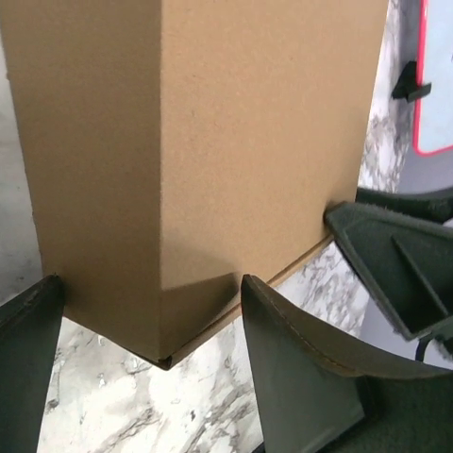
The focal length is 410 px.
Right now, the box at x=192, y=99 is 7 cm from the gripper tips.
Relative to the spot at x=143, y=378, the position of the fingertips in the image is higher.
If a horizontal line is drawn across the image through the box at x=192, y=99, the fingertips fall below it.
